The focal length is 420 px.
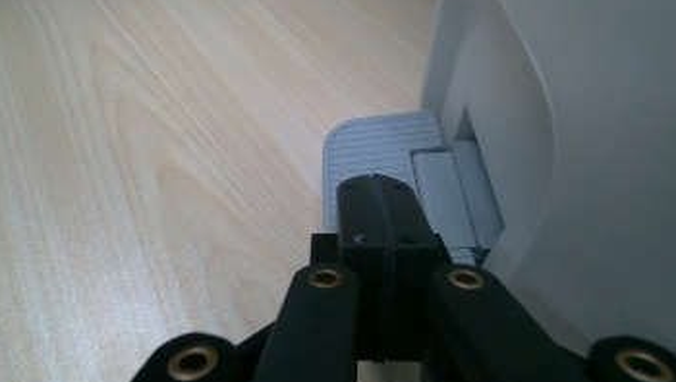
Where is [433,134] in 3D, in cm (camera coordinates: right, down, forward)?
(2.7, -1.6, 11.8)

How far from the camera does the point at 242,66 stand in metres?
0.173

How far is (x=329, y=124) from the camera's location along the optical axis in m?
0.156

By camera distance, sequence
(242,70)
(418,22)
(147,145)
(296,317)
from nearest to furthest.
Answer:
1. (296,317)
2. (147,145)
3. (242,70)
4. (418,22)

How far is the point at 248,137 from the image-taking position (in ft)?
0.491

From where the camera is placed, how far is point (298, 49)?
0.182 metres

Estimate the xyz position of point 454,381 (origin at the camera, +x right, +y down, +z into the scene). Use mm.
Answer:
(18, 29, 65)

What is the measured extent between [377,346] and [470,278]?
2.2 centimetres

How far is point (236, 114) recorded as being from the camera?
0.156 metres

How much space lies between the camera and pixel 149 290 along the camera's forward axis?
4.53 inches

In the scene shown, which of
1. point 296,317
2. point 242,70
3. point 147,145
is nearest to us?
point 296,317

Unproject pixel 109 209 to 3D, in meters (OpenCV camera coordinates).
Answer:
(-0.072, 0.006, 0.130)

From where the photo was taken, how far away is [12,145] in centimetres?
14.3

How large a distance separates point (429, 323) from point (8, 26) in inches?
8.77

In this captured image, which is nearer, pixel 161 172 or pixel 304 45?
pixel 161 172

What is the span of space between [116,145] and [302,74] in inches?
3.00

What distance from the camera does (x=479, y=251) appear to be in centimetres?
9.6

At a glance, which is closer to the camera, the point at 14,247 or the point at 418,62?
the point at 14,247

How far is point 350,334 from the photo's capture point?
2.27 inches

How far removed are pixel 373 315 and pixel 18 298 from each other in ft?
0.327

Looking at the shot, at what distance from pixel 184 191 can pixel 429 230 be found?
8.7 cm

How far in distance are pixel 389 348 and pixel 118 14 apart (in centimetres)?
19.6

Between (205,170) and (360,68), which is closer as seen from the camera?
(205,170)
